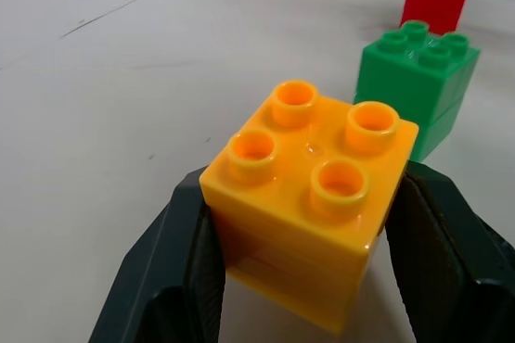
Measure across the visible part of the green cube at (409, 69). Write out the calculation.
Actual span ≈ 4.1 cm
Opposite edges: (362, 52), (465, 89)
Span in pixels = sqrt((465 - 362)^2 + (89 - 52)^2) = 109 px
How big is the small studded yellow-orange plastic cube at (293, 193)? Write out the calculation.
Actual span ≈ 4.9 cm
Opposite edges: (257, 290), (330, 98)
Span in pixels = sqrt((330 - 257)^2 + (290 - 98)^2) = 205 px
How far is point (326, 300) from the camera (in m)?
0.08
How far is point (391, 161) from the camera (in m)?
0.07
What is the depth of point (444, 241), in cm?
6.6
